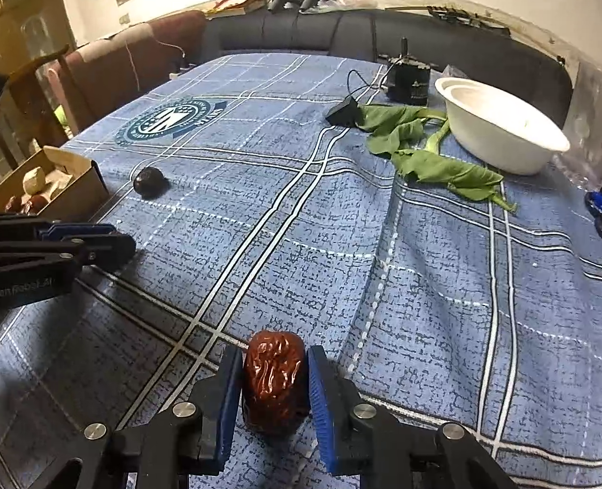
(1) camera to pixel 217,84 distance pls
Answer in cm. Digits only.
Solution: 41.9
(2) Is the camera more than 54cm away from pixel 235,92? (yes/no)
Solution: no
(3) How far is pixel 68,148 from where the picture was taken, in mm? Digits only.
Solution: 327
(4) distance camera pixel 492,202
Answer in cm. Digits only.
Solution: 19.7
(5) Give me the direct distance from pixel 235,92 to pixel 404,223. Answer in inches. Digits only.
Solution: 12.6
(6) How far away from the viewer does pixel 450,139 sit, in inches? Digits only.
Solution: 10.3
